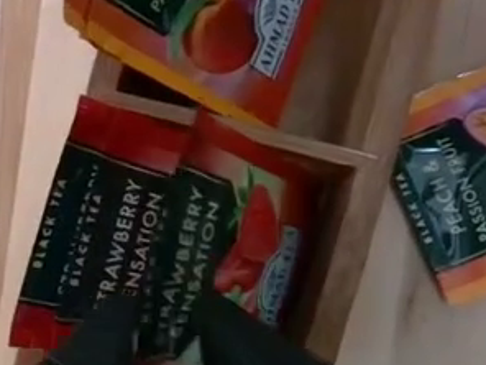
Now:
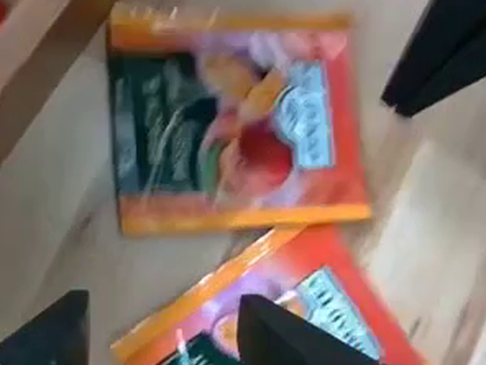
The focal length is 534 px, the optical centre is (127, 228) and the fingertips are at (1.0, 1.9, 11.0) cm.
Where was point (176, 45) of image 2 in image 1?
[440, 119]
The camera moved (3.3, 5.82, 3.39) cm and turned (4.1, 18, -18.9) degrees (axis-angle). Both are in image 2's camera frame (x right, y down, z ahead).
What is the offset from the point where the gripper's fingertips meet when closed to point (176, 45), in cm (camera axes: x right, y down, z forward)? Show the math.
In image 1: (440, 119)
Lens distortion: small
Corrected for the turn = (440, 119) rotated by (-4.1, -18, 18.9) degrees = (255, 237)
Parallax in y = 237 − 45 = 192 px
Pixels from centre = 237 − 228 = 9 px
Depth = (focal length × move down − pixels from centre × move ahead) / parallax = (534 × 5.82 − 9 × 3.39) / 192 = (3107.88 − 30.51) / 192 = 3077.37 / 192 = 16.0 cm
Right of the camera = (x − centre x) × depth / focal length = (176 − 127) × 16.0 / 534 = 1.5 cm
Down from the camera = (y − centre y) × depth / focal length = (45 − 228) × 16.0 / 534 = -5.5 cm
Offset = (right, down, depth) − fingertips = (1.5, -5.5, 16.0) − (1.0, 1.9, 11.0) = (0.5, -7.4, 5.0) cm
Between the fingers? no
